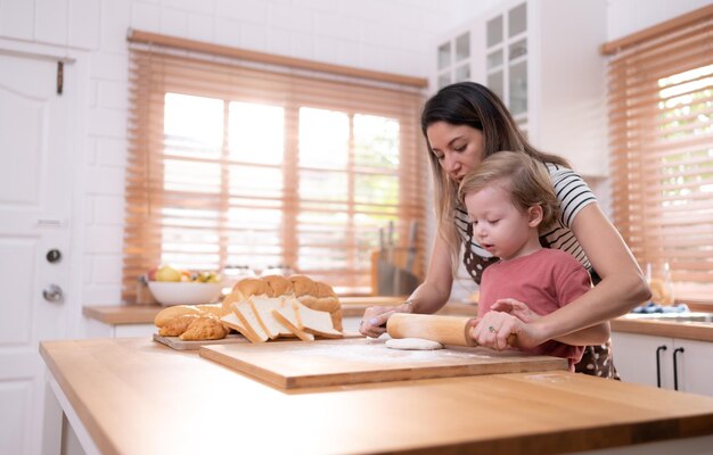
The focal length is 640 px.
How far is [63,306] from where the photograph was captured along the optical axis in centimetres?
297

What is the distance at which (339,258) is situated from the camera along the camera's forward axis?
3611 mm

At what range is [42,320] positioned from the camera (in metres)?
2.91

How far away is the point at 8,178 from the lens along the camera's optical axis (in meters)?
2.89

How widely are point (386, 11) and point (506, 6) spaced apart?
2.96 feet

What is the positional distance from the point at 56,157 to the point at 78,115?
0.22 meters

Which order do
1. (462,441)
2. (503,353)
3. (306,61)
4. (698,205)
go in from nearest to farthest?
1. (462,441)
2. (503,353)
3. (698,205)
4. (306,61)

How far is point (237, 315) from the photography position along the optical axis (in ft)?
4.62

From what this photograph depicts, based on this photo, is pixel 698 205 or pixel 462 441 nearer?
pixel 462 441

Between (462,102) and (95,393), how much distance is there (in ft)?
3.39

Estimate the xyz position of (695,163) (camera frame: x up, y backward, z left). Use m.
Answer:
(0.27, -2.68, -1.41)

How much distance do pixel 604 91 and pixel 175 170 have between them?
2152mm

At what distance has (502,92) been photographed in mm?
3227

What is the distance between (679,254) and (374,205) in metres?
1.64

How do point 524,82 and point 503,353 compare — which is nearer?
point 503,353

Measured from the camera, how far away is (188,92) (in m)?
3.24

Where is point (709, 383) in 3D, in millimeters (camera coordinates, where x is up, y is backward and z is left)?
(-498, -2047, -1122)

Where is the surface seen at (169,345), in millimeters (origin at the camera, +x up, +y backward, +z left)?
(-248, -1351, 393)

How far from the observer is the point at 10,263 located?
285 centimetres

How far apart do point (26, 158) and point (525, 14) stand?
7.96 ft

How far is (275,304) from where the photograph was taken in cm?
147

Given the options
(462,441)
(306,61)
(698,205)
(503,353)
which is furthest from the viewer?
(306,61)

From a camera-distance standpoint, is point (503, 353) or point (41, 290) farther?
point (41, 290)
